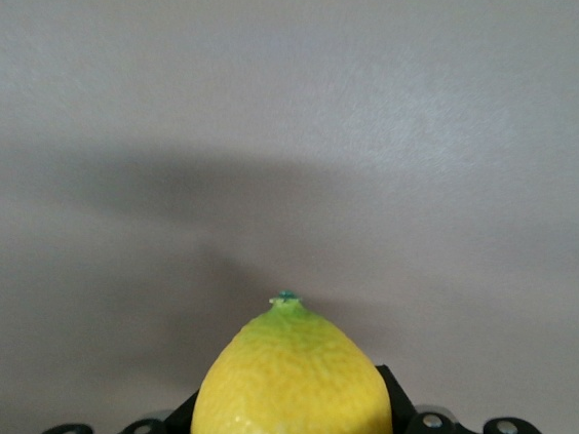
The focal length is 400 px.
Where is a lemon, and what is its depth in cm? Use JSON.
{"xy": [293, 402], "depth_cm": 10.3}
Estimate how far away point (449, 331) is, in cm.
22.7
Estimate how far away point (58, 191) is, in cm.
20.5
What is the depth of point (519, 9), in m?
0.20
